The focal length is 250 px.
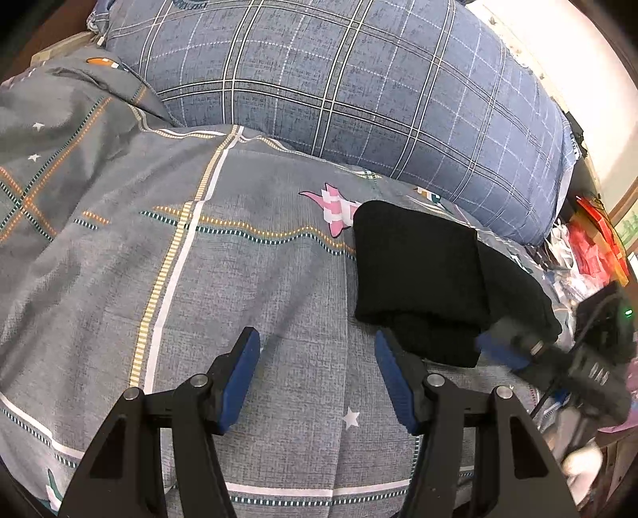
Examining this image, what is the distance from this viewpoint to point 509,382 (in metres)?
0.208

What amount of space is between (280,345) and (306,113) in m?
0.328

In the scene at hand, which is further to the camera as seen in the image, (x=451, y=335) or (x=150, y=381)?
(x=451, y=335)

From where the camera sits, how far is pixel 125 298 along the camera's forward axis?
13.2cm

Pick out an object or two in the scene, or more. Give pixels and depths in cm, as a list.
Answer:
- blue plaid pillow (338,92): 29.8 cm
- black pants (418,271): 19.0 cm
- grey patterned bedspread (239,279): 17.4 cm

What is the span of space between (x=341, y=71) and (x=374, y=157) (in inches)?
6.29

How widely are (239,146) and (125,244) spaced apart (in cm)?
21.1

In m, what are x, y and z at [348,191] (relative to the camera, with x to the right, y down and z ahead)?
(0.039, -0.096, 0.297)

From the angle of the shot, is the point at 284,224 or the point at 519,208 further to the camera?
the point at 519,208

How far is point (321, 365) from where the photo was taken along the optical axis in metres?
0.158

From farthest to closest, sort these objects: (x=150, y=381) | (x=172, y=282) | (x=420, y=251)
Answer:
(x=420, y=251) → (x=172, y=282) → (x=150, y=381)

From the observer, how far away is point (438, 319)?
0.179 m

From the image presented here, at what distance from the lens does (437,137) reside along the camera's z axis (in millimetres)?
354

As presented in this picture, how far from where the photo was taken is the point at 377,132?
0.346m

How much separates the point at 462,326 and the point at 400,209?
0.124 m

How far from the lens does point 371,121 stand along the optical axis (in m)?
0.332

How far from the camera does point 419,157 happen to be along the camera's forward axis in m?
0.381

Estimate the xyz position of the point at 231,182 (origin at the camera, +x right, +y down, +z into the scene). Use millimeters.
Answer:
(-90, -91, 237)
